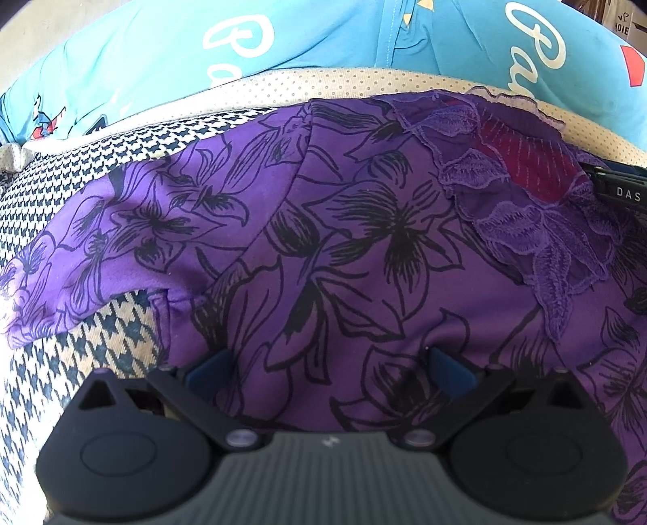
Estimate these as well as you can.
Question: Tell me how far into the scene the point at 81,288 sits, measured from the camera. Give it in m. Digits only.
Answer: 0.147

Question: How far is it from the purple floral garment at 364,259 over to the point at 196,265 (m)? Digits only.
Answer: 0.092

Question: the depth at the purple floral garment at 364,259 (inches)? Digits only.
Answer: 6.1

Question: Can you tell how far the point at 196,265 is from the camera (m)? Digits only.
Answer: 0.156

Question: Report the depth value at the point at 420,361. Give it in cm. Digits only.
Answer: 13.8

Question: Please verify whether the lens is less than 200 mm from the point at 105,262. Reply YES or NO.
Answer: YES

